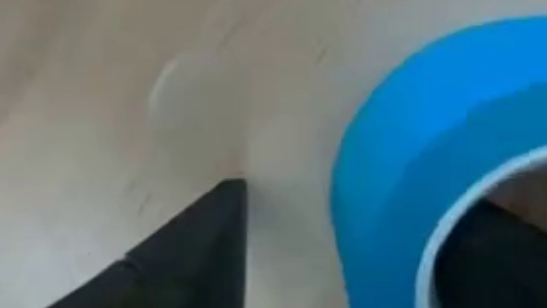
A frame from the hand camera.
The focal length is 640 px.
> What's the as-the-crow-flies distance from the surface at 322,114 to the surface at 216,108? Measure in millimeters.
~17 mm
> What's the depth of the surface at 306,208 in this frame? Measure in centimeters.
~11.0 cm
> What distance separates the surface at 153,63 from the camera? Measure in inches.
~3.8 in
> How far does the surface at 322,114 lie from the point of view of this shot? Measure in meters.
~0.102 m
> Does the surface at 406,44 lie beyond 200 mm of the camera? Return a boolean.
false
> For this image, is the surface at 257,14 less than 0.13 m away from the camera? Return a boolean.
true
